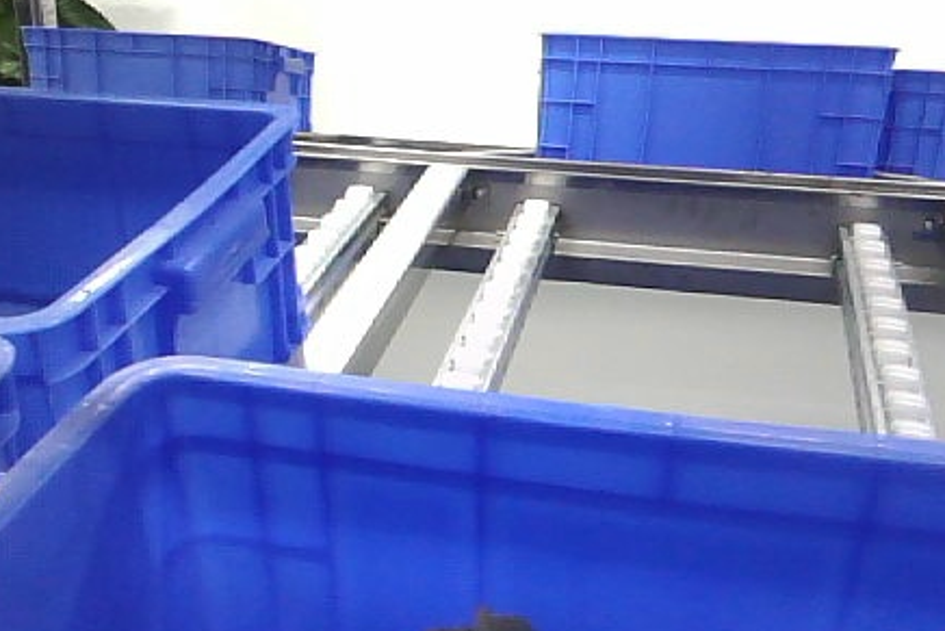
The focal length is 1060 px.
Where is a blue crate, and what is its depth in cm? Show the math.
Position in the image: (685, 102)
Edge pixels: (543, 97), (883, 112)
Size in the image = √((883 − 543)² + (112 − 97)²) = 340 px
Physical size ≈ 41.8 cm
Depth = focal length × physical size / size in the image = 1060 × 41.8 / 340 = 130.3 cm
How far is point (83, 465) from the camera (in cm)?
37.7
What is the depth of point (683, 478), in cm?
38.5
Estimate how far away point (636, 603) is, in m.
0.421
